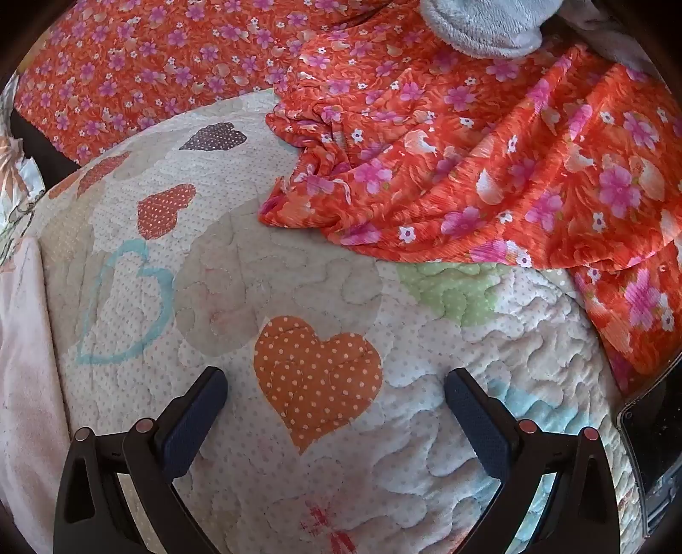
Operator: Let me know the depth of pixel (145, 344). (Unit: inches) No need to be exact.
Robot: It's roughly 5 inches from the lens.
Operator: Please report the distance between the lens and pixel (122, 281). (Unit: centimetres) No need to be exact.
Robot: It's 14 centimetres away.
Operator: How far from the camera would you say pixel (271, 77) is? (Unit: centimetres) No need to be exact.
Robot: Roughly 32 centimetres.
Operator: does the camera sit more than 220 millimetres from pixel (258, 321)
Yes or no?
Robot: No.
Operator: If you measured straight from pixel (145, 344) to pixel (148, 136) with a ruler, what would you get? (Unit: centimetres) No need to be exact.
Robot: Close to 32 centimetres.
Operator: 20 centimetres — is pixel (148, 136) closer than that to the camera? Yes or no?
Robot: No.
